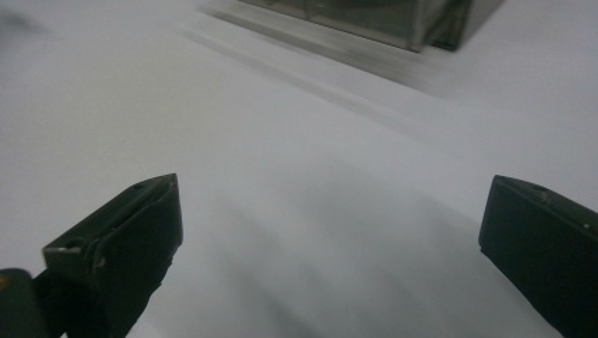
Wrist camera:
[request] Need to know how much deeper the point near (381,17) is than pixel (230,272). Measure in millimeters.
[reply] 28 mm
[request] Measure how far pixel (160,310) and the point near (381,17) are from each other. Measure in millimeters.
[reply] 177 mm
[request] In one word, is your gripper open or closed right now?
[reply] Open
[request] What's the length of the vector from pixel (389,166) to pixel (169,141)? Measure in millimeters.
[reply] 134 mm
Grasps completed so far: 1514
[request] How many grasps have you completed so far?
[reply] I have completed 1514 grasps so far.
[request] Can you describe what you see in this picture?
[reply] Two dark gripper fingers are spread over a plain whitish surface, with part of a grey, glassy-looking boxy object at the top edge.
